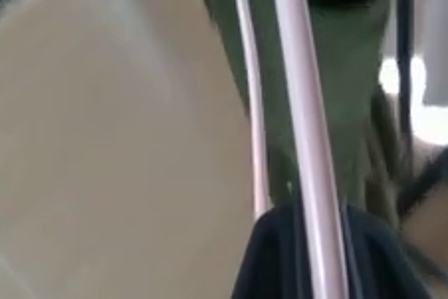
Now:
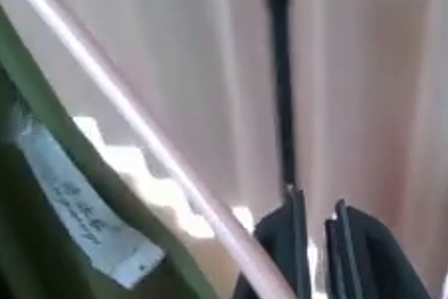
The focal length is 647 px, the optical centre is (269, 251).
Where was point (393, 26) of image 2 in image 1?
out of view
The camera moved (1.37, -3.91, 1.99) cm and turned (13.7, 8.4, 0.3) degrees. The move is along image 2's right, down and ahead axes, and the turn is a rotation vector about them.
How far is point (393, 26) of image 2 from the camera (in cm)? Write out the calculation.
Match in image 1: out of view, so can't triangulate
Depth by eye ≈ 66.6 cm
